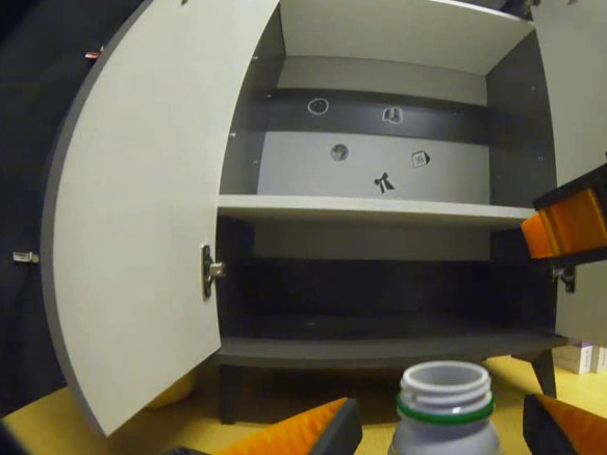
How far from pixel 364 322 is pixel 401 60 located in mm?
665

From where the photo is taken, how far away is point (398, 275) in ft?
2.06

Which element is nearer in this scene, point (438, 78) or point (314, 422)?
point (314, 422)

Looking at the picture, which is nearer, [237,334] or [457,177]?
[237,334]

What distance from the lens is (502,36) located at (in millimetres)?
499

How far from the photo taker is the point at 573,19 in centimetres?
29.3

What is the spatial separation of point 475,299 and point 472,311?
3.2 cm

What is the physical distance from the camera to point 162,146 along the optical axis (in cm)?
26.7

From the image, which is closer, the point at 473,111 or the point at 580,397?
the point at 580,397

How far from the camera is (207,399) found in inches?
19.58

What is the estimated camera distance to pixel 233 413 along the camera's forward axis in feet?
1.40

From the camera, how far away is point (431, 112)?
0.67m

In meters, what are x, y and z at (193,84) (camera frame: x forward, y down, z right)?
(0.294, -0.154, -0.124)

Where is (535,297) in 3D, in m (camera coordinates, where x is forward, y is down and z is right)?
(0.416, 0.127, 0.355)

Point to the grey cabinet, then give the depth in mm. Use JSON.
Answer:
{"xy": [387, 209], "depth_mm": 400}

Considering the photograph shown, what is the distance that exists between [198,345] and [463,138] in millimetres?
672

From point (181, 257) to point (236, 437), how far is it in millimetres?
291

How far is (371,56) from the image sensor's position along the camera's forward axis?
0.69m
